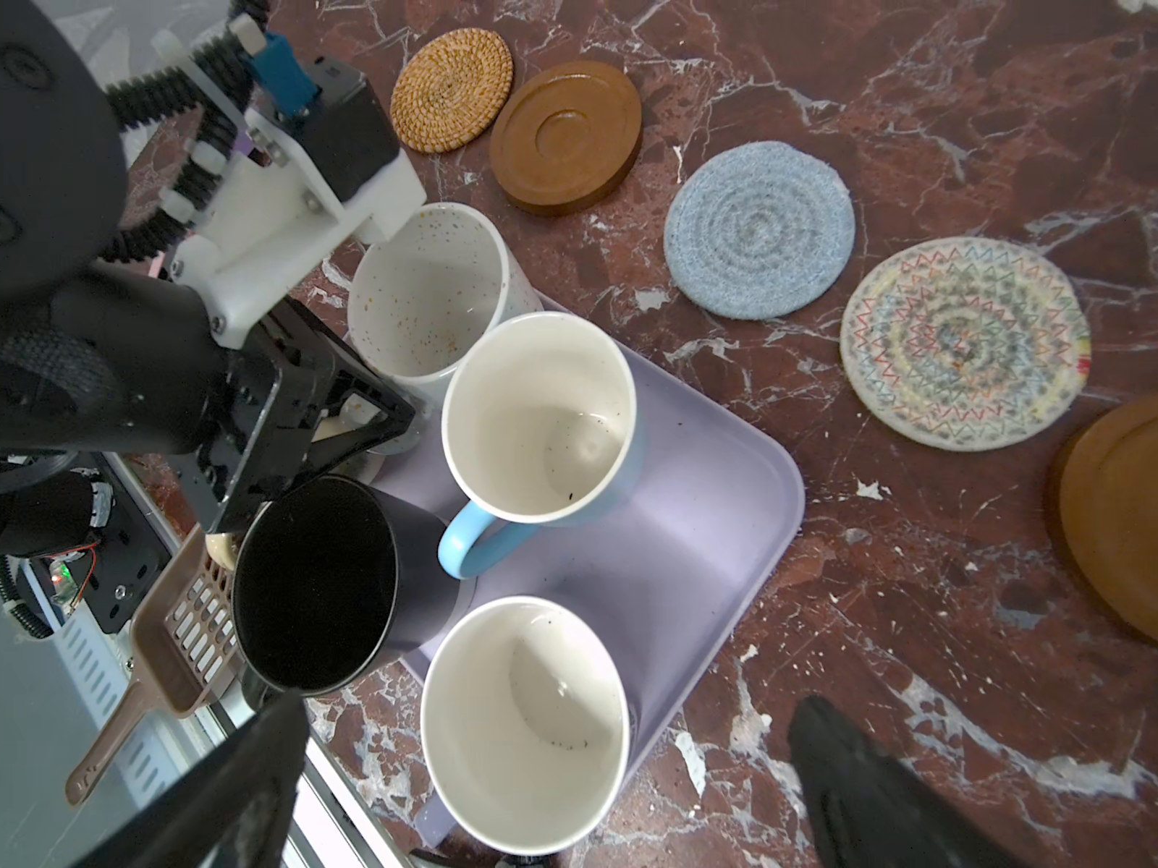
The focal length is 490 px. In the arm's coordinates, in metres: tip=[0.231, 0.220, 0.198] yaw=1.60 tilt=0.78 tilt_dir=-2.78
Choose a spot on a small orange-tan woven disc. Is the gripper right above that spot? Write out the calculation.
Small orange-tan woven disc: at (451, 92)
Spot straight below the gripper: (642, 625)
Offset right in the image ~ -0.127 m
Offset up in the image ~ 0.373 m
Image right, in the arm's axes = (cos(yaw), sin(yaw)) = (cos(1.60), sin(1.60)) = (-0.029, 1.000)
Image up, in the arm's axes = (-sin(yaw), cos(yaw)) = (-1.000, -0.029)
Move = offset right * image right + offset up * image up = -0.127 * (-0.029, 1.000) + 0.373 * (-1.000, -0.029) = (-0.369, -0.138) m
Goal = tip + move = (0.231, 0.220) + (-0.369, -0.138) = (-0.138, 0.082) m
Length of the move = sqrt((-0.369)**2 + (-0.138)**2) = 0.394 m
Lined up (within 0.02 m)? 0.394 >= 0.02, so no
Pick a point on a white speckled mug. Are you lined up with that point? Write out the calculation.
White speckled mug: at (441, 284)
Spot straight below the gripper: (642, 625)
Offset right in the image ~ -0.098 m
Offset up in the image ~ 0.177 m
Image right, in the arm's axes = (cos(yaw), sin(yaw)) = (cos(1.60), sin(1.60)) = (-0.029, 1.000)
Image up, in the arm's axes = (-sin(yaw), cos(yaw)) = (-1.000, -0.029)
Move = offset right * image right + offset up * image up = -0.098 * (-0.029, 1.000) + 0.177 * (-1.000, -0.029) = (-0.174, -0.103) m
Goal = tip + move = (0.231, 0.220) + (-0.174, -0.103) = (0.057, 0.117) m
Length of the move = sqrt((-0.174)**2 + (-0.103)**2) = 0.202 m
Lined up (within 0.02 m)? 0.202 >= 0.02, so no
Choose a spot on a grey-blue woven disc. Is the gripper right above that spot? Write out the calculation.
Grey-blue woven disc: at (759, 221)
Spot straight below the gripper: (642, 625)
Offset right in the image ~ 0.082 m
Offset up in the image ~ 0.215 m
Image right, in the arm's axes = (cos(yaw), sin(yaw)) = (cos(1.60), sin(1.60)) = (-0.029, 1.000)
Image up, in the arm's axes = (-sin(yaw), cos(yaw)) = (-1.000, -0.029)
Move = offset right * image right + offset up * image up = 0.082 * (-0.029, 1.000) + 0.215 * (-1.000, -0.029) = (-0.217, 0.076) m
Goal = tip + move = (0.231, 0.220) + (-0.217, 0.076) = (0.014, 0.296) m
Length of the move = sqrt((-0.217)**2 + 0.076**2) = 0.230 m
Lined up (within 0.02 m)? 0.230 >= 0.02, so no
